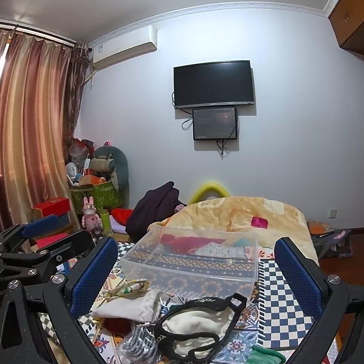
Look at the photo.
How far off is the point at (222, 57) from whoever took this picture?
It's about 1.48 meters away.

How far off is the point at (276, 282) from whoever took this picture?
It's about 0.31 meters away.

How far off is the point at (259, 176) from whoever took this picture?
It's about 1.61 meters away.

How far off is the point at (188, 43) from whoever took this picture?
It's about 1.55 meters away.

